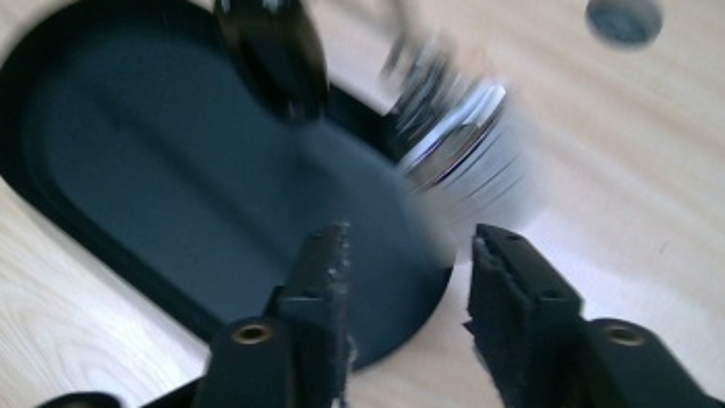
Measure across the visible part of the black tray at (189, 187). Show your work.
Real span ~ 29.2 cm
Opposite edges: (31, 33), (419, 324)
Apparent span = sqrt((419 - 31)**2 + (324 - 33)**2) = 485 px
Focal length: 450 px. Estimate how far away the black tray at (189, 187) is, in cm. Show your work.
Distance = focal length * real span / apparent span = 450 * 29.2 / 485 = 27.1 cm
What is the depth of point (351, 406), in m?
0.239
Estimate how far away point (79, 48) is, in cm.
29.4
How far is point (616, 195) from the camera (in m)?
0.264
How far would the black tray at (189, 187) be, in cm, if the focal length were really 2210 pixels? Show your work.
Distance = focal length * real span / apparent span = 2210 * 29.2 / 485 = 133.1 cm
